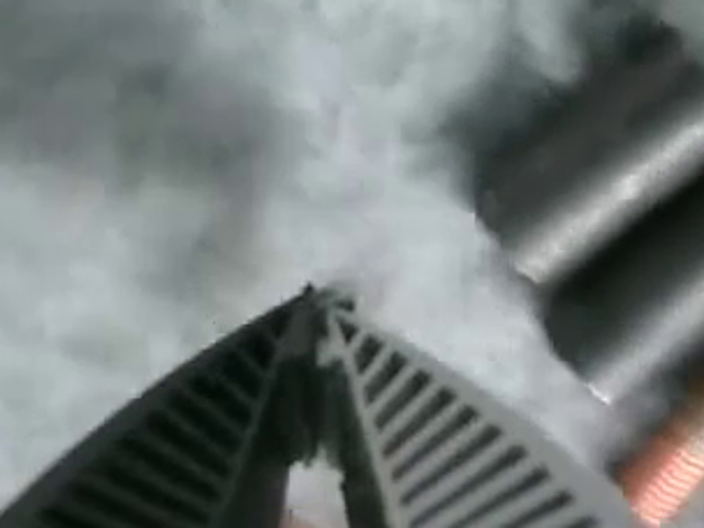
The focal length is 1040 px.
the surface at (x=123, y=172) camera range ... 5.5 in
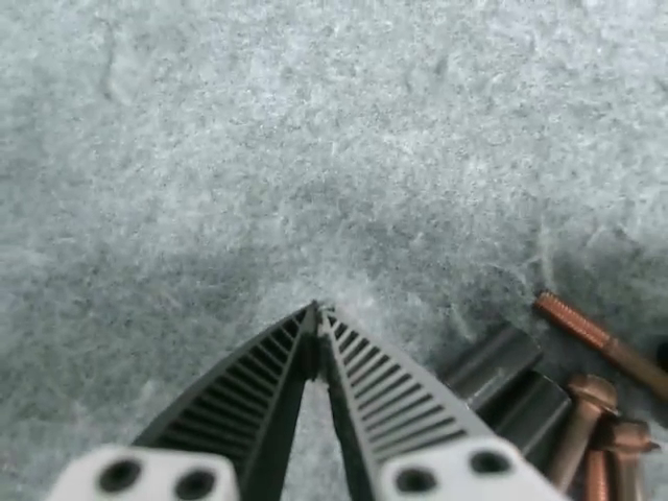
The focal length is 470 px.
the surface at (x=163, y=113) camera range ... 7.8 in
